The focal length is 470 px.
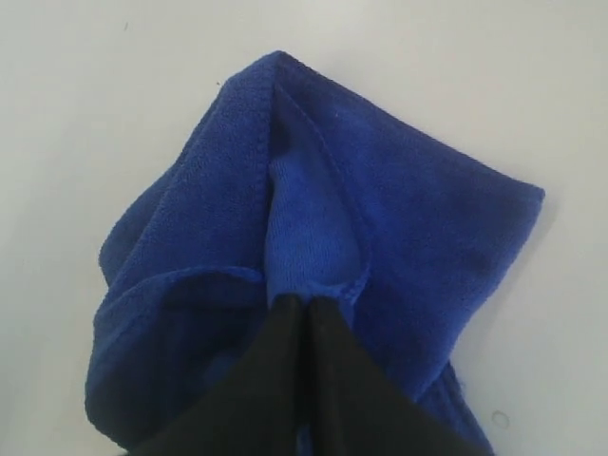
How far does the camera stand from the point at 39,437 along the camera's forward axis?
276 millimetres

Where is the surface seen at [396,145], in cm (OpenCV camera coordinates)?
(4.2, -2.8, 21.0)

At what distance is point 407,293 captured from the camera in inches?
7.46

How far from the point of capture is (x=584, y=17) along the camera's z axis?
196 millimetres

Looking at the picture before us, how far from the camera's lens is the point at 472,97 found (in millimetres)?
209

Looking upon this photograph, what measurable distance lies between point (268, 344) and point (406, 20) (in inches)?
7.61

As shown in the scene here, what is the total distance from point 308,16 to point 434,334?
17.8 cm

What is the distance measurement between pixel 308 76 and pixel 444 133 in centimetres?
6.9

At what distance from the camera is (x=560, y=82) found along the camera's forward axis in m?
0.19

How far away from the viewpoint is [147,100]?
299 mm

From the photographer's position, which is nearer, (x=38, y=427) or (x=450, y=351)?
(x=450, y=351)

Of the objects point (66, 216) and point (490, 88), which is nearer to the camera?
point (490, 88)

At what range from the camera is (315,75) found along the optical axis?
22.6 cm

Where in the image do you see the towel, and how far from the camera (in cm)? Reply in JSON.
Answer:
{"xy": [380, 209], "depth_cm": 20.3}

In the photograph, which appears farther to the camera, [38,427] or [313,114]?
[38,427]

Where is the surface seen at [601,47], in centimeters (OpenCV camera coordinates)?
(12.1, -6.5, 19.1)

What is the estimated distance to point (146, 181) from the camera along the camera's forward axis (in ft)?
0.93
